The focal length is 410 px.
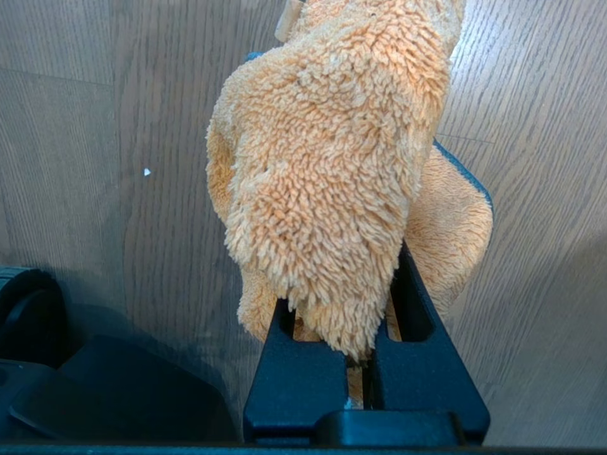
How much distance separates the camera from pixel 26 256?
48.0 centimetres

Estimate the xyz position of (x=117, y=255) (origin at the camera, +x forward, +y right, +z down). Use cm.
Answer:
(47.3, -21.6, 3.3)

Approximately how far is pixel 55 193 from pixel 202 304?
20.3 cm

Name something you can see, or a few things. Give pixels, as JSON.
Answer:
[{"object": "orange fuzzy cloth", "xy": [327, 158]}]

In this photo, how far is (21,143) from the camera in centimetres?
42.3

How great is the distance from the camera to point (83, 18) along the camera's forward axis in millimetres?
369

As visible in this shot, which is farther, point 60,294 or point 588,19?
point 60,294

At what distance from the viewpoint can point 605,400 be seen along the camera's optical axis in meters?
0.51

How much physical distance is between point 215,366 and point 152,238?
0.629 feet

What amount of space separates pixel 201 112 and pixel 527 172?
0.33m

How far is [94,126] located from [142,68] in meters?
0.08

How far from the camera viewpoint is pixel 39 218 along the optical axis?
0.46m

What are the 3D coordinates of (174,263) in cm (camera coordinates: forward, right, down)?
(47.2, -15.0, 4.3)

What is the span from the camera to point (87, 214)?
453 mm

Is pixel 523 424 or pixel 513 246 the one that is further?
pixel 523 424

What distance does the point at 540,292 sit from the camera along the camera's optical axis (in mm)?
452

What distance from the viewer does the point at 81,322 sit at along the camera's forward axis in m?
0.52
